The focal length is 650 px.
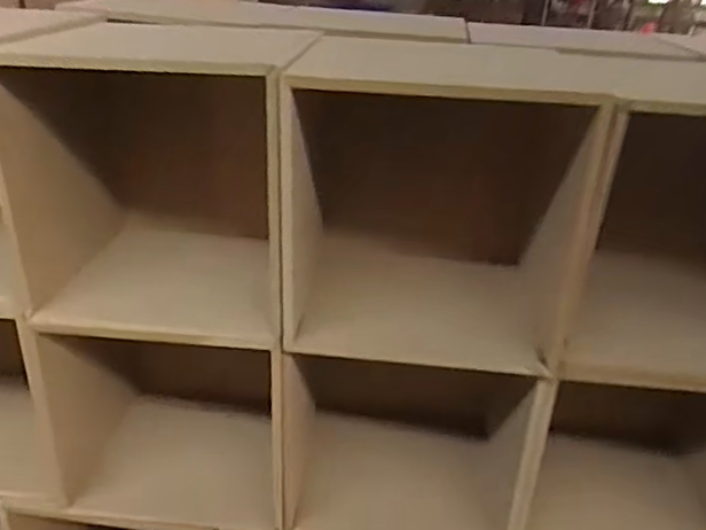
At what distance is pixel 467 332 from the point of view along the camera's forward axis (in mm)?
282

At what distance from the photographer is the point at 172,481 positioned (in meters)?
0.376

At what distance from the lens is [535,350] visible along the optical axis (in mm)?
269

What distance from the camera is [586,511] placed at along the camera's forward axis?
0.458 metres

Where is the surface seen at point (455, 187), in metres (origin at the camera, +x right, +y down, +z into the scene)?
(0.057, -0.043, 0.360)

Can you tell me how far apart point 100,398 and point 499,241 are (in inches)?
9.03

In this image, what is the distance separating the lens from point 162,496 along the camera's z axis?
37.3 centimetres

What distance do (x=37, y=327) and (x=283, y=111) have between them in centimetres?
14.5

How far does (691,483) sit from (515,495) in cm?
12.4

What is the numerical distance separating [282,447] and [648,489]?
9.49 inches

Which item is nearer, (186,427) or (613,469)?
(186,427)

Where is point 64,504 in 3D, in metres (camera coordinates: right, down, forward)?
(-0.142, 0.118, 0.321)

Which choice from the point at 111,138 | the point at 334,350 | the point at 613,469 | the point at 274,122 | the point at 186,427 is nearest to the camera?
the point at 274,122

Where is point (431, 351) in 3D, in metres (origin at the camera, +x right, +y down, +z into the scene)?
(0.033, 0.036, 0.272)

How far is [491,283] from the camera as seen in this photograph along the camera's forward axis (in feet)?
1.028

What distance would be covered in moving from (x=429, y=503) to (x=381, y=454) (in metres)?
0.035

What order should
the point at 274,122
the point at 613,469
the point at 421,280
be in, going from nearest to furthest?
the point at 274,122, the point at 421,280, the point at 613,469

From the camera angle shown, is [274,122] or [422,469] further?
[422,469]

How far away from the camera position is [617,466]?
43.0 cm

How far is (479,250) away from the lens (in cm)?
35.0

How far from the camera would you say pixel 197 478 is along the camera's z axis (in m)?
0.375

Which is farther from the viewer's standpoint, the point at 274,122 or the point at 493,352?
the point at 493,352

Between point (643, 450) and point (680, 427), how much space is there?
4.2 cm
